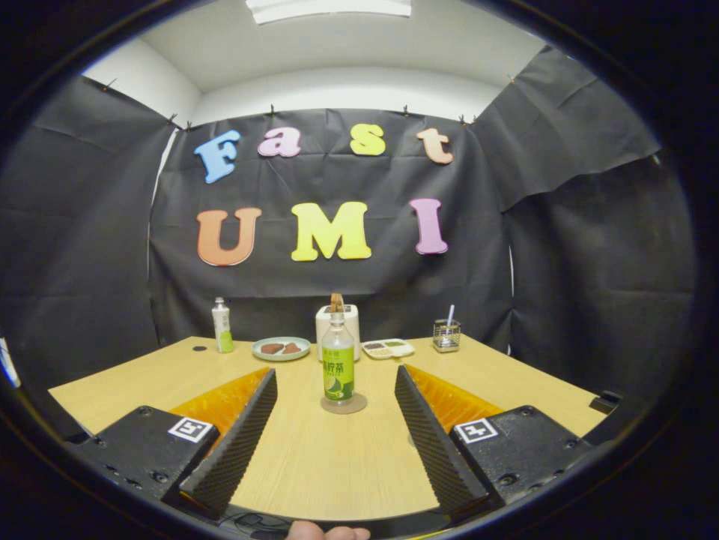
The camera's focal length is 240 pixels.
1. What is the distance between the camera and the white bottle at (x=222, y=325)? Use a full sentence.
From the viewpoint of this photo, the white bottle at (x=222, y=325) is 66.5 cm away.
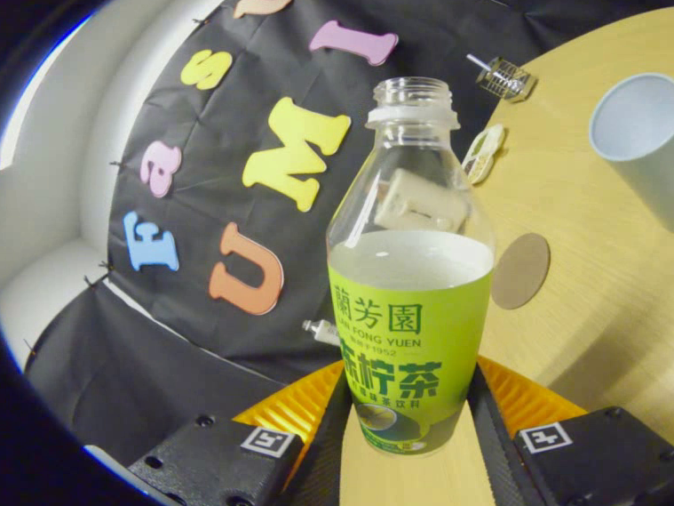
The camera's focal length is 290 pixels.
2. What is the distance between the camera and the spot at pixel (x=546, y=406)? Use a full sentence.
From the viewpoint of this photo, the spot at pixel (x=546, y=406) is 6.7 cm away.
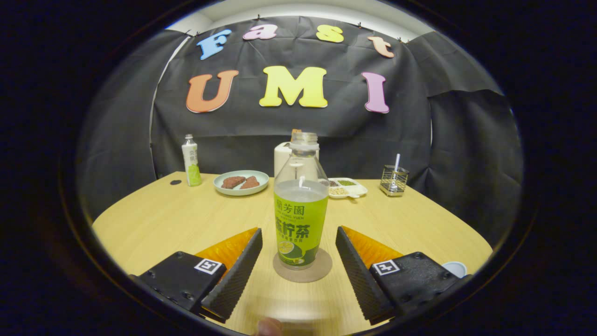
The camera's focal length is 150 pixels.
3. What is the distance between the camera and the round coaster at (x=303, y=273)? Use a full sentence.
From the viewpoint of this photo, the round coaster at (x=303, y=273) is 17.0 cm away.
